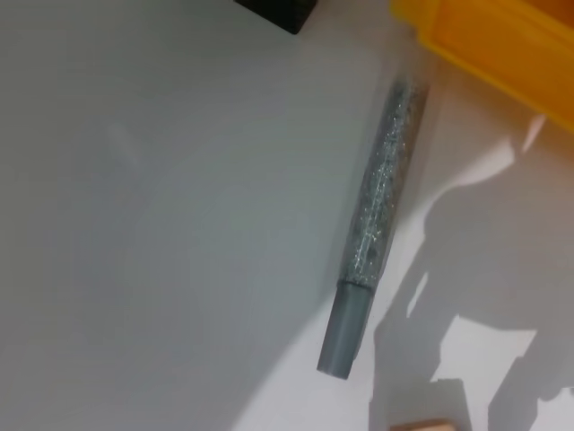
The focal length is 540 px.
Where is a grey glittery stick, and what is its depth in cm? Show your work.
Location: (381, 216)
Endpoints: (334, 376), (408, 83)
Span in pixels = √((408 - 334)² + (376 - 83)²) = 302 px
Actual span ≈ 11.4 cm
Distance from the camera = focal length · actual span / span in pixels = 540 · 11.4 / 302 = 20.4 cm
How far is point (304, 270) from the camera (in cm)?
20.5
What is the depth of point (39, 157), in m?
0.214
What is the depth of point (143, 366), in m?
0.199
